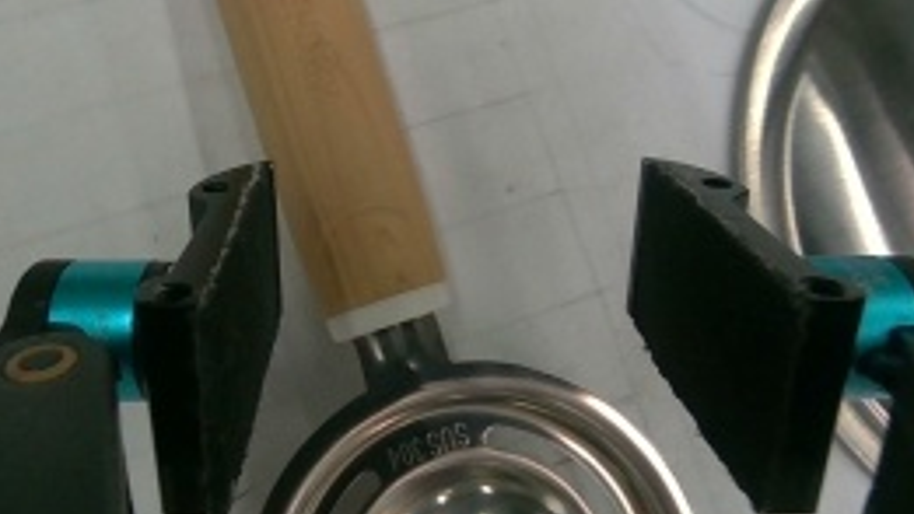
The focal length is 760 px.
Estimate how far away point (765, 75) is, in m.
0.147
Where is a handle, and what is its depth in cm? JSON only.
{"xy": [299, 26], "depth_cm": 12.1}
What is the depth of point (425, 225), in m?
0.118
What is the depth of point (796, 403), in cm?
6.9
